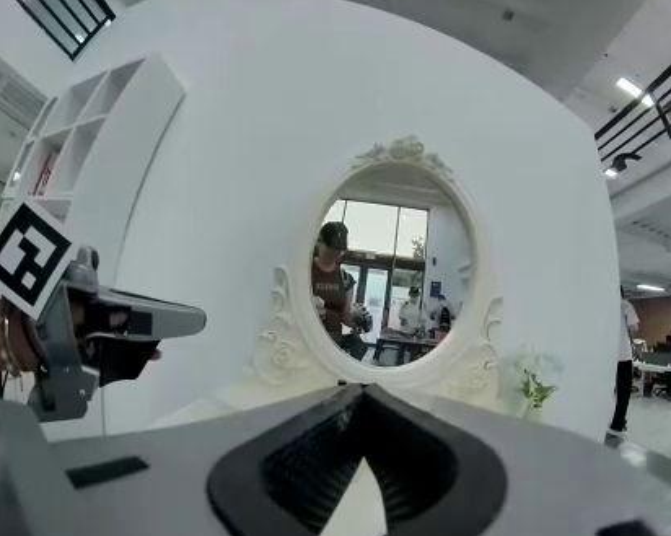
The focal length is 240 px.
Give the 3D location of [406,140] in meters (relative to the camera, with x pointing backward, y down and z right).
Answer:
(-0.651, -0.376, 0.203)

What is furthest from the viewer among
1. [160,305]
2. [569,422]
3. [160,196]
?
[160,196]

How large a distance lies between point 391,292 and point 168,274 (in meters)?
0.701

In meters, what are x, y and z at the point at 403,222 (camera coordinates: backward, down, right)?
(-0.693, -0.135, 0.198)

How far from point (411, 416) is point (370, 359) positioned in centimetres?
59.7

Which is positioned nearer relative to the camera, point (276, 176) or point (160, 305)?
point (160, 305)

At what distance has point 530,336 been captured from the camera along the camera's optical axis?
57.3 centimetres

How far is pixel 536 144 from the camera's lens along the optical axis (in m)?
0.680

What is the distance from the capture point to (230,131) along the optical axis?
79.8 centimetres

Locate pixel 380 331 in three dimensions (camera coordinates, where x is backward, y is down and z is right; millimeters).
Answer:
(-648, 174, 120)

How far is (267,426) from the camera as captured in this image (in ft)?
0.240

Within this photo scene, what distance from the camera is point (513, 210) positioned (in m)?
0.639

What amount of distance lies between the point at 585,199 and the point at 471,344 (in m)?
0.753

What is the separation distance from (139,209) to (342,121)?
815mm

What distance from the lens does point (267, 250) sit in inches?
27.17

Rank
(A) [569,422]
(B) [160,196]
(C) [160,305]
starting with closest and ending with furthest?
(C) [160,305]
(A) [569,422]
(B) [160,196]

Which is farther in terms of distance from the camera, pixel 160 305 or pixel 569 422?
pixel 569 422

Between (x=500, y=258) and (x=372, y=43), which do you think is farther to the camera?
(x=372, y=43)

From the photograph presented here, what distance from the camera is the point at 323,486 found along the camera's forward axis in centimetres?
7.6

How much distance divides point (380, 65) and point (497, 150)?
1.847ft

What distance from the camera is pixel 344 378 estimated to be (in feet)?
1.893

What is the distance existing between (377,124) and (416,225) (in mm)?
368

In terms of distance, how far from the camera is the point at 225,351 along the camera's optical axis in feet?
2.139
